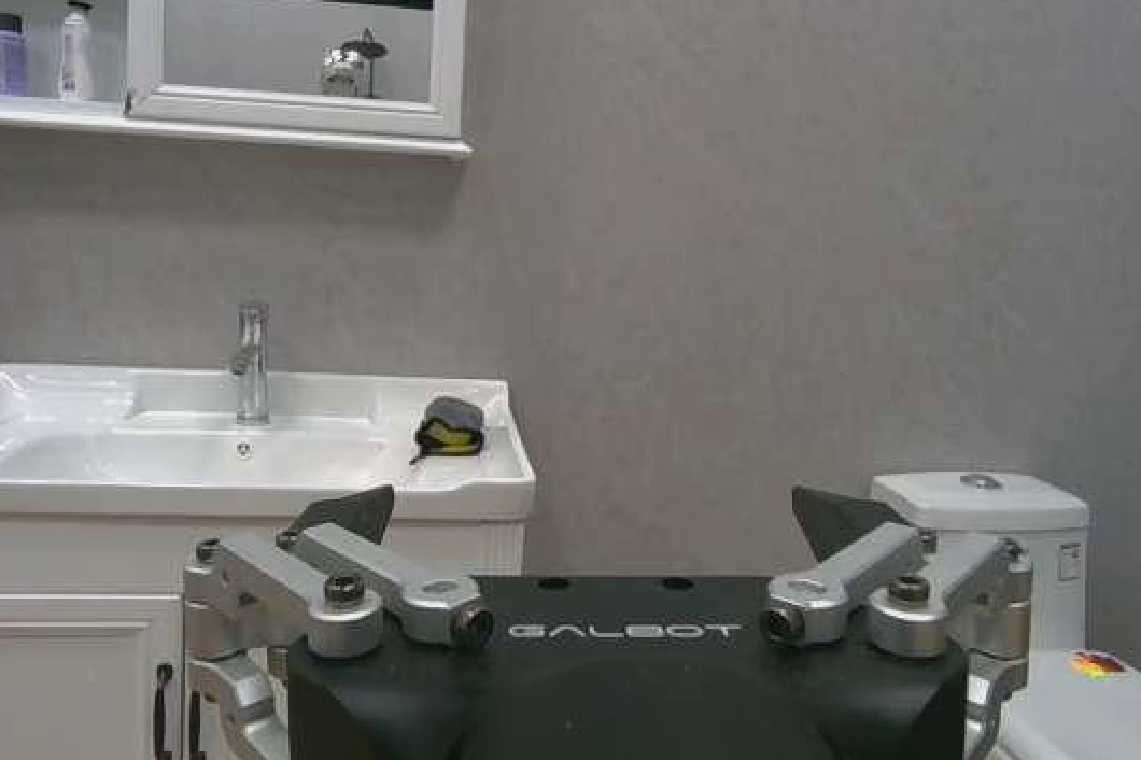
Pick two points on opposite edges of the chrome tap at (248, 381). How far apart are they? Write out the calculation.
Physical size ≈ 19.5 cm
Opposite edges: (248, 302), (248, 425)
Size in the image = 425 - 302 = 123 px
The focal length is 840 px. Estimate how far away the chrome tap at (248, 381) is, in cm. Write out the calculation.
Depth = focal length × physical size / size in the image = 840 × 19.5 / 123 = 133.2 cm
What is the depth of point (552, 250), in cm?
142.0
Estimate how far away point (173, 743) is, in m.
0.959
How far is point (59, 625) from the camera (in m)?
0.936
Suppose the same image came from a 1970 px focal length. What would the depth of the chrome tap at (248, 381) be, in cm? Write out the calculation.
Depth = focal length × physical size / size in the image = 1970 × 19.5 / 123 = 312.3 cm
